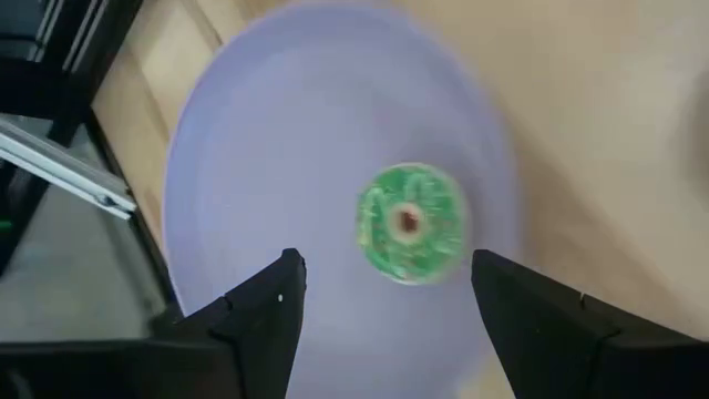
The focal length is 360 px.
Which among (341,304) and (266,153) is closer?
(341,304)

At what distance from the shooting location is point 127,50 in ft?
0.915

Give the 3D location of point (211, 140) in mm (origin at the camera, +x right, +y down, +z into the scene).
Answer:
(-83, -35, 204)

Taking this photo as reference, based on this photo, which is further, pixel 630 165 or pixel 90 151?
pixel 90 151

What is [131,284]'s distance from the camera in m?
0.282

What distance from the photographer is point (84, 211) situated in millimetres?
314

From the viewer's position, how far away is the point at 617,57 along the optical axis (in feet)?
0.410

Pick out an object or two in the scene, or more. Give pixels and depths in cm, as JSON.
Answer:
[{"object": "small green donut", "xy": [412, 222], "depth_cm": 14.8}, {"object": "lavender plate", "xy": [277, 166], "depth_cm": 19.3}]

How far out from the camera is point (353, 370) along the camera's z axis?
0.544 ft

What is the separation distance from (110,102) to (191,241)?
0.170 metres

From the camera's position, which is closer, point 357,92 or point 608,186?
point 608,186

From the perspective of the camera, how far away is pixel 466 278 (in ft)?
0.460

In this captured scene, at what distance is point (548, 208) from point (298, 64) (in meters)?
0.127

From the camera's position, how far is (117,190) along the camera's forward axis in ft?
0.909

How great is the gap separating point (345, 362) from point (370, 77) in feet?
0.431

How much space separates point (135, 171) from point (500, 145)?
267 millimetres

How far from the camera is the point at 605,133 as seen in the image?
0.127 m

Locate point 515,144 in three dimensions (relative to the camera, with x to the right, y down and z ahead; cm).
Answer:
(6.3, -2.2, 14.2)
